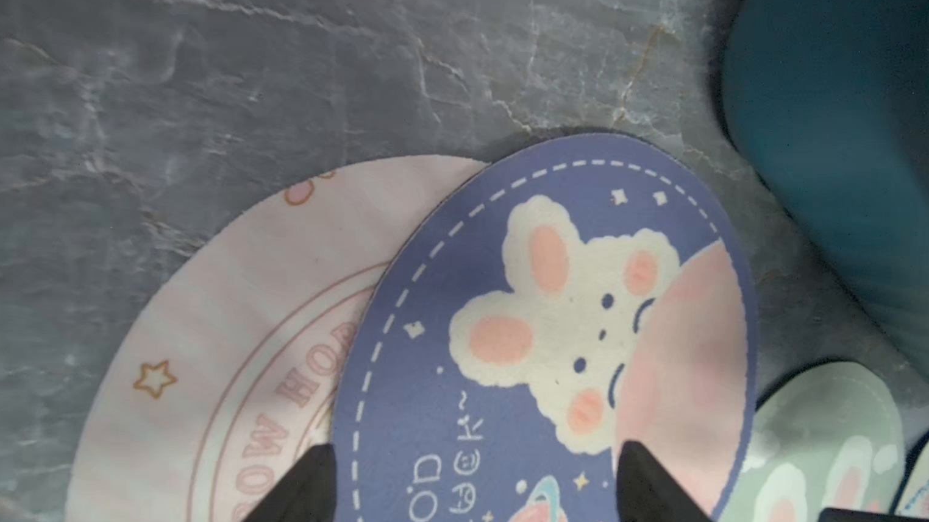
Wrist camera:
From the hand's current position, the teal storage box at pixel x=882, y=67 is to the right.
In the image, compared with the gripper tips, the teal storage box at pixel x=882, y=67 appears higher.
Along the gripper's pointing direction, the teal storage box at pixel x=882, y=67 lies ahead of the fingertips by 5cm.
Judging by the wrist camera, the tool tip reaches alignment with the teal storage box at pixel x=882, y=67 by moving up.
